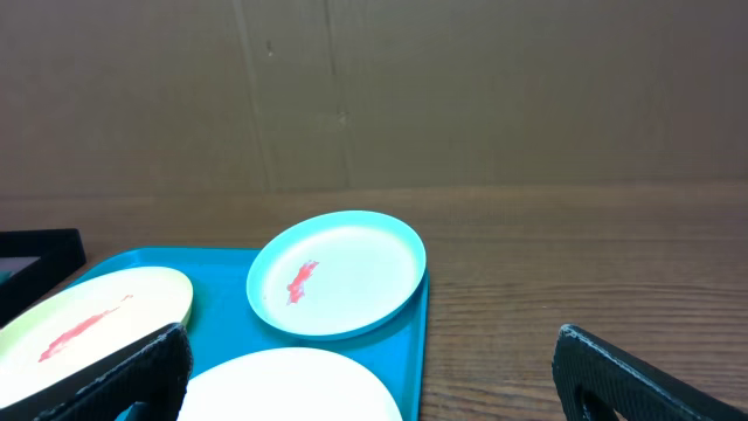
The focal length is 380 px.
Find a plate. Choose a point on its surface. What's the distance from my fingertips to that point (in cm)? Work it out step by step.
Where the fingertips would meet: at (369, 348), depth ~ 9.5 cm
Plate: at (336, 273), depth ~ 40.8 cm
Ahead = object depth - fingertip depth = 40.8 - 9.5 = 31.3 cm
Right of the fingertips ~ -3.7 cm
Down from the fingertips ~ 3.4 cm
Straight-line distance = sqrt(ahead**2 + right**2 + down**2) = sqrt(31.3**2 + (-3.7)**2 + 3.4**2) = 31.7 cm
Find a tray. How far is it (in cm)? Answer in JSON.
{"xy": [229, 333], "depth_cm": 35.8}
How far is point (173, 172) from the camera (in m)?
0.70
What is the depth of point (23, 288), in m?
0.43
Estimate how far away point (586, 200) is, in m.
0.53
